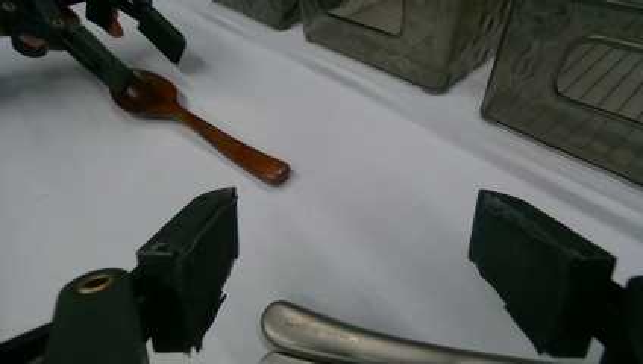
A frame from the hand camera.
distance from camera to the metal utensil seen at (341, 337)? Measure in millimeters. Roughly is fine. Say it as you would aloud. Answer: One hundred twenty-seven millimetres
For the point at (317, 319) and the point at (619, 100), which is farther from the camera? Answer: The point at (619, 100)
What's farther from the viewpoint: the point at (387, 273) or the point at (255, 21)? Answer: The point at (255, 21)
